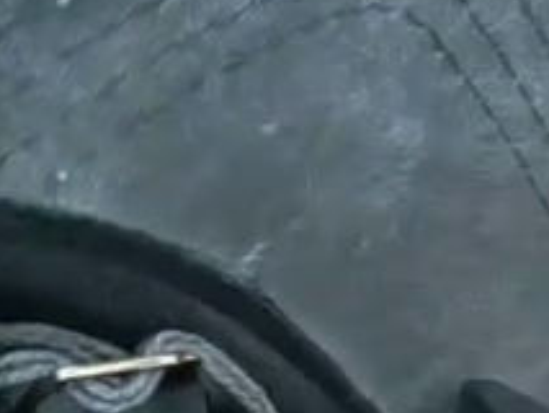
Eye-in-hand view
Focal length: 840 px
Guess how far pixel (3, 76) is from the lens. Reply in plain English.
I'd estimate 0.091 m.
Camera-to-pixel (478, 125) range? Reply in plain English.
That's 0.106 m.
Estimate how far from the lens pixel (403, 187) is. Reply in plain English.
It's roughly 0.105 m from the lens.
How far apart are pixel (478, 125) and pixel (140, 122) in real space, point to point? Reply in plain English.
The distance is about 0.042 m.
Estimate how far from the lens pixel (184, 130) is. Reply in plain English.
Depth: 0.097 m.
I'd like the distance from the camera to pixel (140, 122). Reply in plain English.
The camera is 0.096 m from pixel (140, 122).
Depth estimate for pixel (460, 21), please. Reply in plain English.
The depth is 0.104 m.
